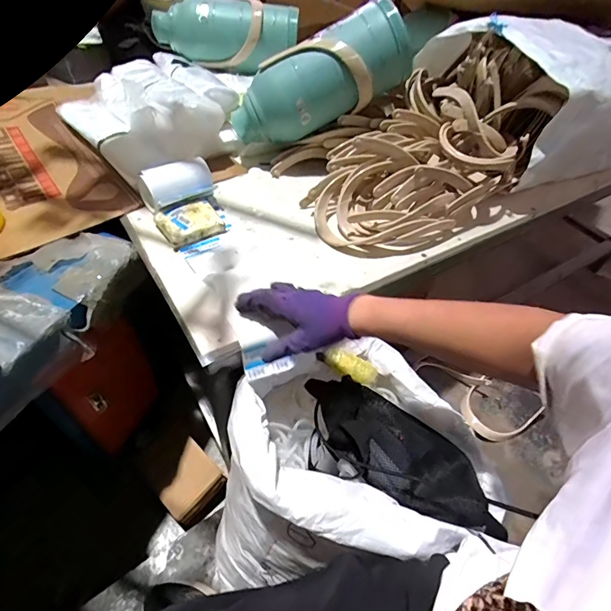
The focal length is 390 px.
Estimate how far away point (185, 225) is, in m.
0.663
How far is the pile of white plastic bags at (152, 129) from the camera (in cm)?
86.6
